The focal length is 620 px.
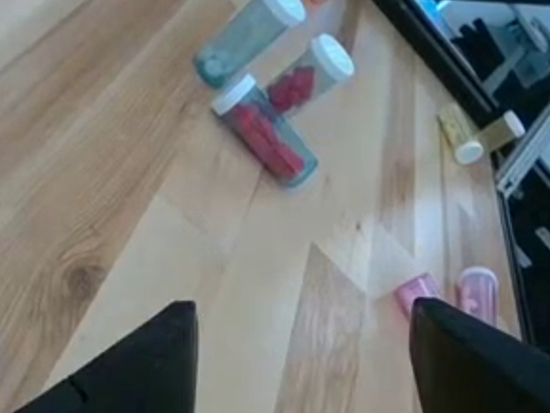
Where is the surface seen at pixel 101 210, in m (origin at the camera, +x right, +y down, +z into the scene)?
(-0.067, 0.002, 0.234)

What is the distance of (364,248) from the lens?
377 millimetres

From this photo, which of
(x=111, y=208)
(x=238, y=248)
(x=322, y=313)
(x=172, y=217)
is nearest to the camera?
(x=111, y=208)

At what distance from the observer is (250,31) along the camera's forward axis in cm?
31.8

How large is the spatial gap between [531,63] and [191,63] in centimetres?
54.0

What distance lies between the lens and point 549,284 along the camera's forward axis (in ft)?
2.871

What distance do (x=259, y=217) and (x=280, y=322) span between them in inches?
2.25

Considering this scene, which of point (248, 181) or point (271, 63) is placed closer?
point (248, 181)

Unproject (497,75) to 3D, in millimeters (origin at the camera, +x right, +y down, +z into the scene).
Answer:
(269, -159, 762)

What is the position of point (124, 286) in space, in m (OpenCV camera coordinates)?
(-0.055, 0.029, 0.223)

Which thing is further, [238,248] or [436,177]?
[436,177]

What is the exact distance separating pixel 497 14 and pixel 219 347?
65.3cm

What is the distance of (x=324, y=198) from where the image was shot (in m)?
0.372

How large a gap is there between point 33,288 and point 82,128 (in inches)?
3.15

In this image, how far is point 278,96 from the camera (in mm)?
335

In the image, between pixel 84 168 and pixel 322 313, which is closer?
pixel 84 168

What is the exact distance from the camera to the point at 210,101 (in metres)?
0.333

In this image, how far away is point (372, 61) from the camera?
1.907ft

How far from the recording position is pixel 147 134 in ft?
0.910

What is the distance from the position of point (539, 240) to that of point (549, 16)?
288 millimetres

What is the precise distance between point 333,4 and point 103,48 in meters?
0.348

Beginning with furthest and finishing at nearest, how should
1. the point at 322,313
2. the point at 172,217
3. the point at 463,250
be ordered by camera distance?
the point at 463,250 → the point at 322,313 → the point at 172,217

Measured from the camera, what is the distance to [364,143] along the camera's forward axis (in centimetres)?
46.4
